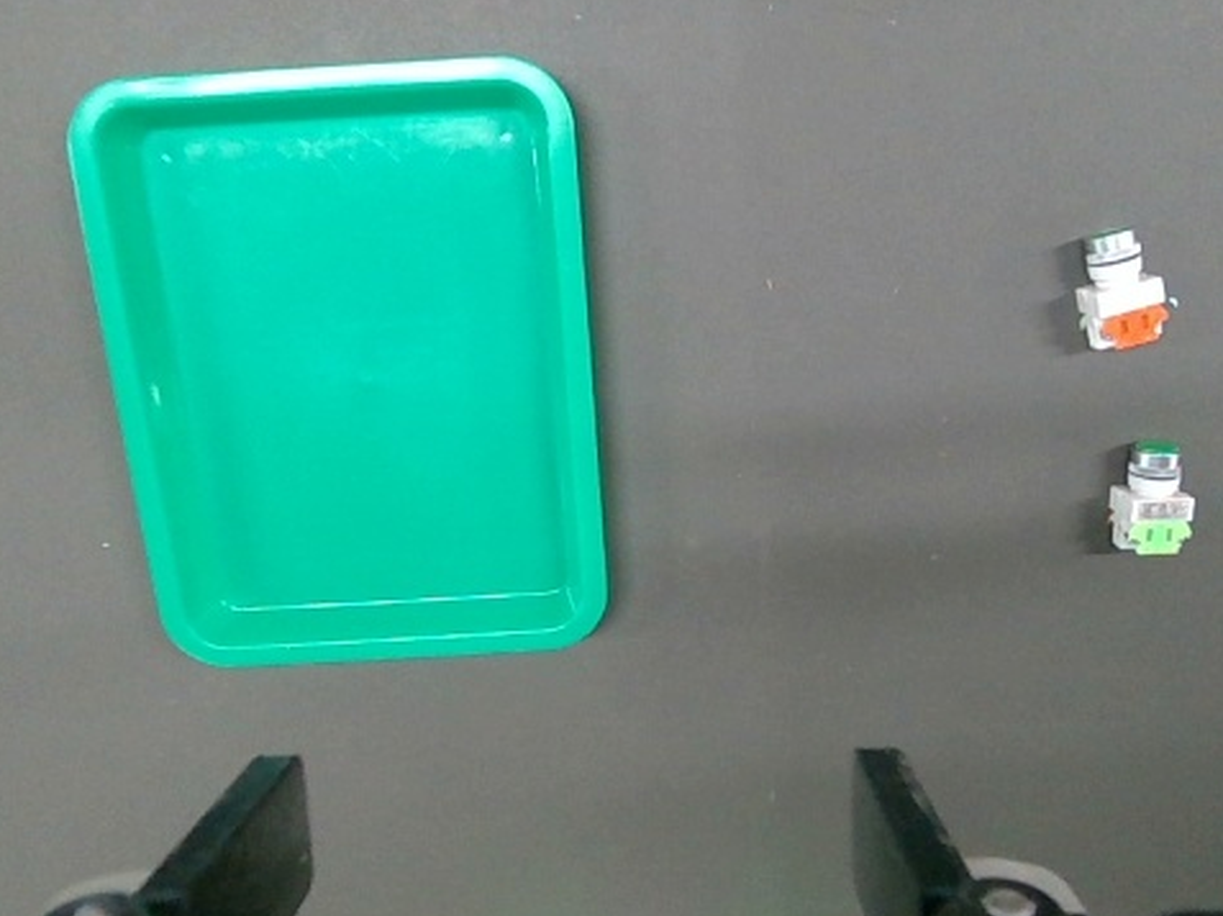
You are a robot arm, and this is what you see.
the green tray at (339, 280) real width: 26.4 centimetres.
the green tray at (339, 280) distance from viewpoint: 55.9 centimetres.
